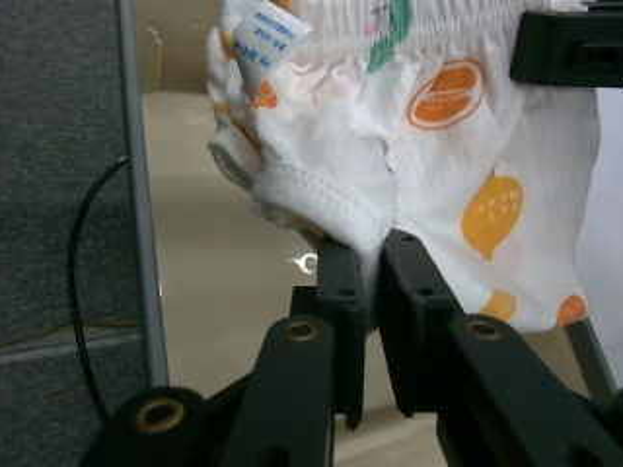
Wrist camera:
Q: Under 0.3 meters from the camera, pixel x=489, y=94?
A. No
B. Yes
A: B
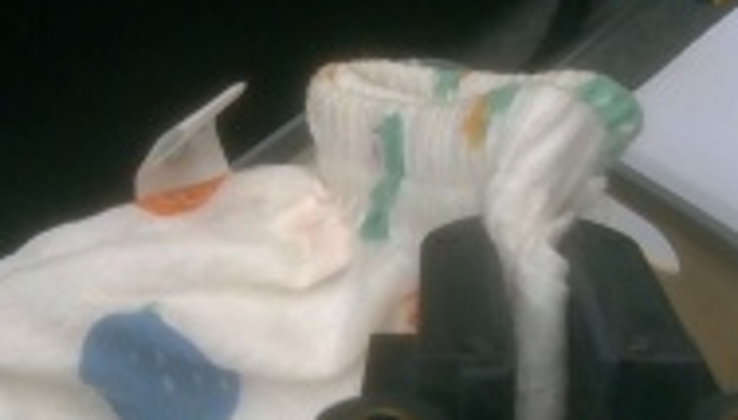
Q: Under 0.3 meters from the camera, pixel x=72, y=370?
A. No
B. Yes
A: B
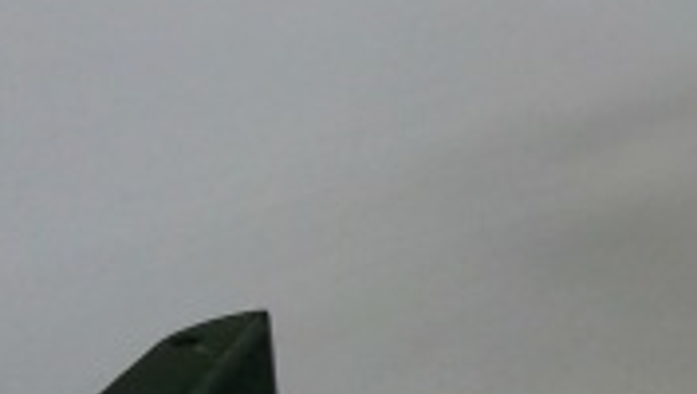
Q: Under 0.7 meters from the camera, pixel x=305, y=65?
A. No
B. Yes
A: B
